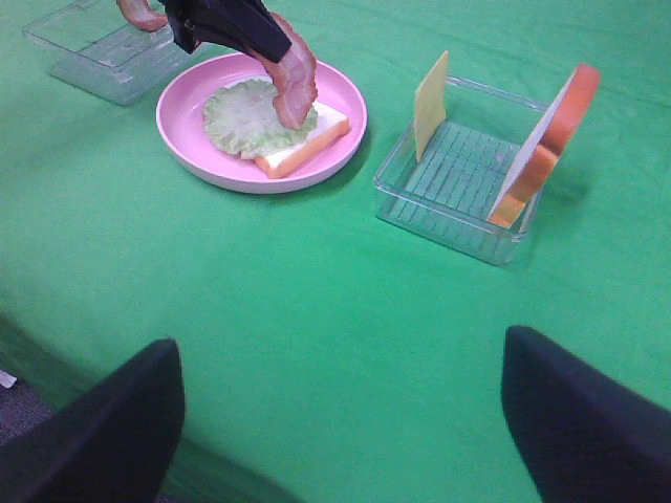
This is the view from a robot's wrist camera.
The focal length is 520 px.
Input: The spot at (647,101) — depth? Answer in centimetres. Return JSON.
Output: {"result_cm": 62.9}
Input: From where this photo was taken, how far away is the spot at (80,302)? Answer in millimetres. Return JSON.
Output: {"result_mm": 399}
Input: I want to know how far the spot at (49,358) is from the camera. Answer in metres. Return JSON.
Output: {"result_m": 0.397}
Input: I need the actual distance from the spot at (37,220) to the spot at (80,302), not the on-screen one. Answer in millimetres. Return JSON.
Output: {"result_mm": 99}
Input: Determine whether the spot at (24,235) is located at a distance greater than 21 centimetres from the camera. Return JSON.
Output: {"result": true}
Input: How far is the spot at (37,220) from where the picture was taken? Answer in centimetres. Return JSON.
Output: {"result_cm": 44.7}
